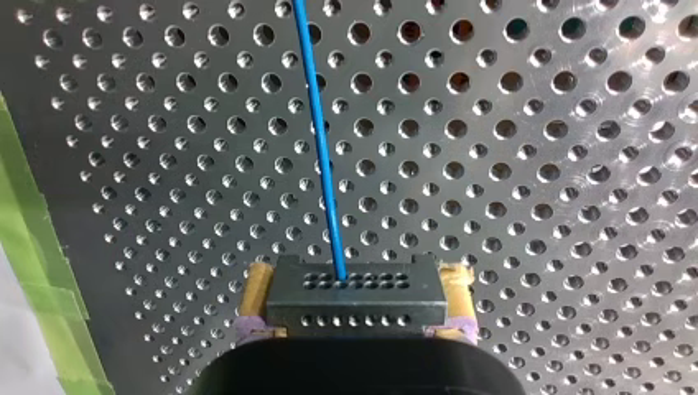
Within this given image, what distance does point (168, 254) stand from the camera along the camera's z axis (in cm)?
28.6

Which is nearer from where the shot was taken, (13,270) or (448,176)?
(448,176)

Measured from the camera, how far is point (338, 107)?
0.22 metres

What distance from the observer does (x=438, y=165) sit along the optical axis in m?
0.22

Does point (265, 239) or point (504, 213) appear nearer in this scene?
point (504, 213)

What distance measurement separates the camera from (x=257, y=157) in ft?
0.78

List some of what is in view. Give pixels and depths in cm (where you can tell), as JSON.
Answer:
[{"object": "blue cable", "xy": [321, 148]}, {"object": "connector", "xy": [354, 298], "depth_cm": 10.8}]

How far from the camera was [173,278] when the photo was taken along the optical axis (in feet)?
0.97

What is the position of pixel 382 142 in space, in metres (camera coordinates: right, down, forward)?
(0.014, -0.031, 0.223)

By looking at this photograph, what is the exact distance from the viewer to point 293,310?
10.9 centimetres

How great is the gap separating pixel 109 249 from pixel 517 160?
0.23m

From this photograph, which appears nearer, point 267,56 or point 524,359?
point 267,56

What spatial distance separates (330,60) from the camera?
0.21 meters

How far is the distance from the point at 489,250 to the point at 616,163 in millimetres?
68

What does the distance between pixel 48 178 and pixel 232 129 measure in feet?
0.38

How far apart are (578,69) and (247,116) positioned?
14.0 cm

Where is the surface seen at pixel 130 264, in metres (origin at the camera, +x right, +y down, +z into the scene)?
(-0.130, 0.031, 0.293)

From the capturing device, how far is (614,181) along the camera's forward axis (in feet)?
0.70
